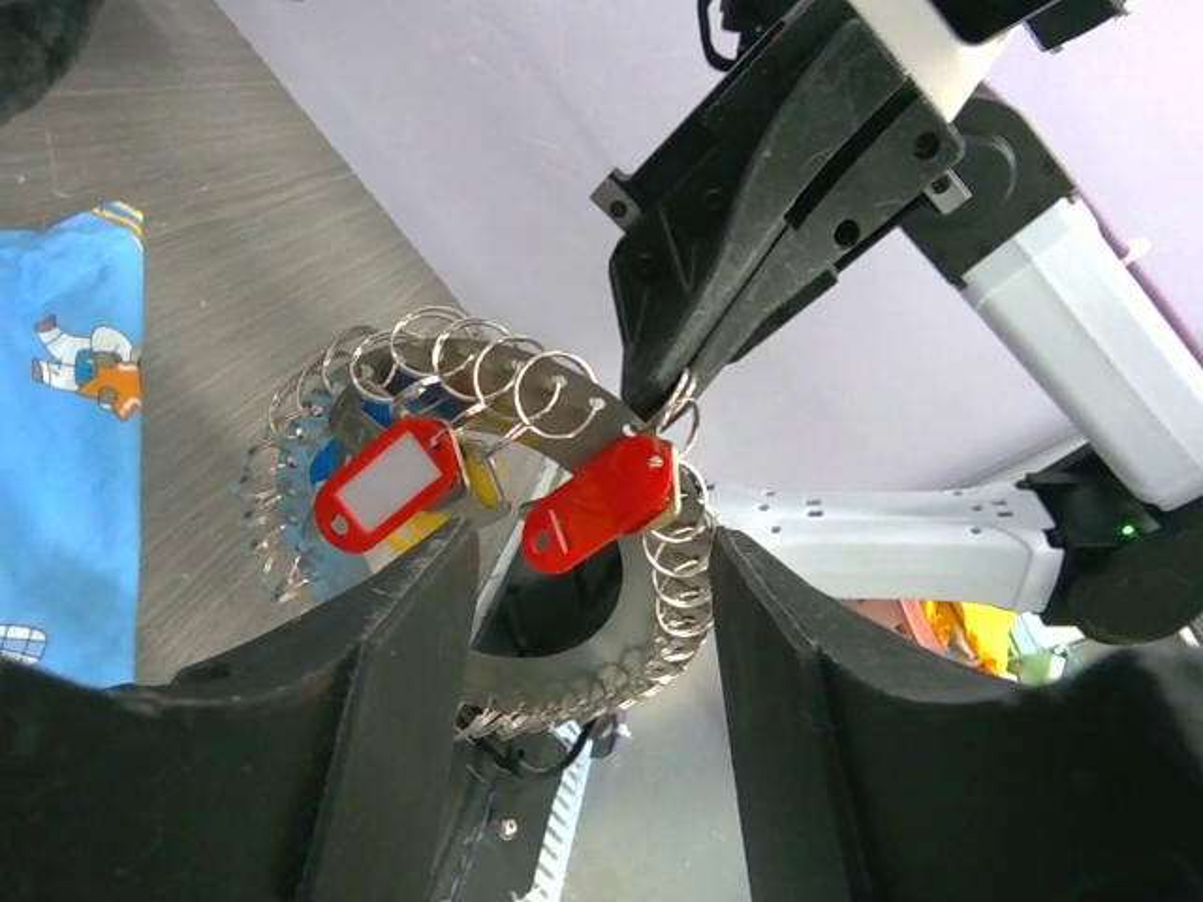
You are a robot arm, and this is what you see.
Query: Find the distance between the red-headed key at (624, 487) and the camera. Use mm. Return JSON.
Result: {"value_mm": 186}
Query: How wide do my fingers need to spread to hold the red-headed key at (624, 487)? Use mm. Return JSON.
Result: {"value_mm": 20}
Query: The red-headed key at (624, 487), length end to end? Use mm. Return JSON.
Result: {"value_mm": 48}
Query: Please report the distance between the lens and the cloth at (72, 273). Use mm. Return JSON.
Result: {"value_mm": 343}
